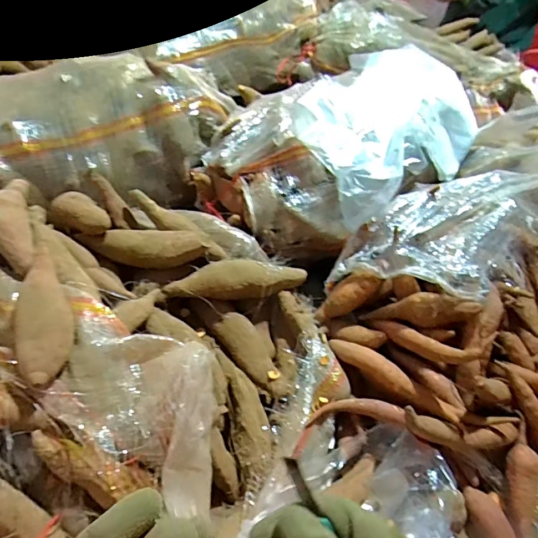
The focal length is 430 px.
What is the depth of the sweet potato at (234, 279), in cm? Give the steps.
Endpoints: (168, 284), (303, 283)
Real span ≈ 19.1 cm
Span in pixels = √((303 - 168)² + (284 - 283)²) = 135 px
Distance from the camera = focal length × real span / span in pixels = 430 × 19.1 / 135 = 60.8 cm
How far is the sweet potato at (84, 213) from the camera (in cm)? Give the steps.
Endpoints: (49, 207), (111, 222)
Real span ≈ 8.8 cm
Span in pixels = √((111 - 49)² + (222 - 207)²) = 64 px
Distance from the camera = focal length × real span / span in pixels = 430 × 8.8 / 64 = 59.1 cm
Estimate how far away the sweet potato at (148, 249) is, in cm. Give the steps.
Endpoints: (81, 241), (206, 245)
Real span ≈ 17.0 cm
Span in pixels = √((206 - 81)² + (245 - 241)²) = 125 px
Distance from the camera = focal length × real span / span in pixels = 430 × 17.0 / 125 = 58.5 cm
